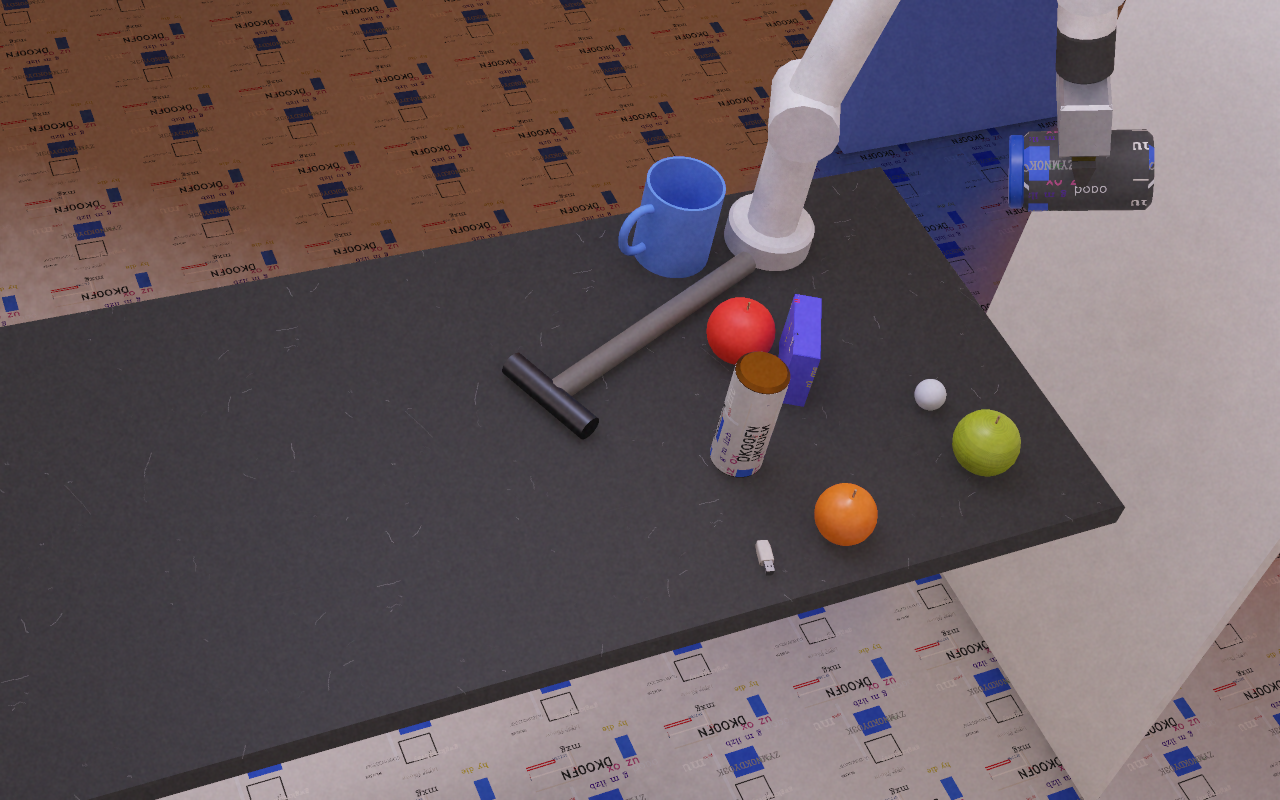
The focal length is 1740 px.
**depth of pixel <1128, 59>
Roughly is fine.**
Somewhere near 2.1 metres.

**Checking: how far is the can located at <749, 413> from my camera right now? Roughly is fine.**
Looks like 1.6 metres.

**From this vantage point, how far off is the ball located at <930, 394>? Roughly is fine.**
Roughly 1.8 metres from the viewpoint.

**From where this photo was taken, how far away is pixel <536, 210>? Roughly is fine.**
Around 3.1 metres.

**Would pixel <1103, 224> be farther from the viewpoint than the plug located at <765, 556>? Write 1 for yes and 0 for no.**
1

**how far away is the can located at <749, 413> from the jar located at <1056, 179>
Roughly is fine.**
I'd say 0.4 metres.

